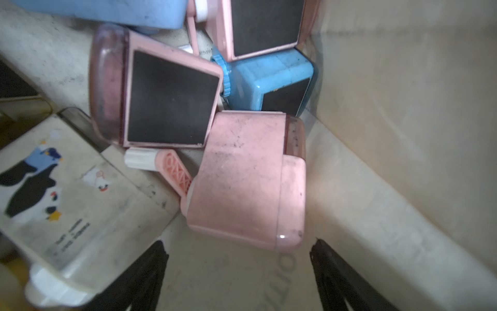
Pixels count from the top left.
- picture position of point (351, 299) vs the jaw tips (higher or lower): Lower
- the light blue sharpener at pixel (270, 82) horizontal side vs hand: Right
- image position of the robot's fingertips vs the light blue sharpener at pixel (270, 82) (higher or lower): Lower
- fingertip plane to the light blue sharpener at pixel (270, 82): 72 mm
